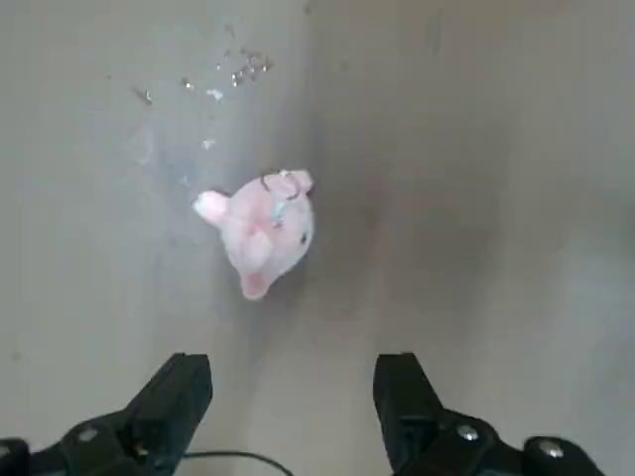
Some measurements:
If you stretched a string from the doll at (263, 228) straight to the spot at (58, 168), how long would it be? A rough figure will do. Write numbers in words.

nineteen centimetres

Find the depth of the doll at (263, 228). A rough figure will do. Write numbers in words.

twenty-seven centimetres

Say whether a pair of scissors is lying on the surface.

No, there are no scissors on the surface.

Can you tell how far the spot at (475, 318) is from the camera? A rough figure will do. Write numbers in words.

thirty-nine centimetres

Please verify whether the lens is less than 80 centimetres from the spot at (174, 144). Yes or no?

yes

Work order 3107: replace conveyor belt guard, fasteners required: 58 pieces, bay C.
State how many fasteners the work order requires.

The work order requires 58 pieces.

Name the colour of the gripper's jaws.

Black

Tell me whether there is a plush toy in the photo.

Yes, there is.

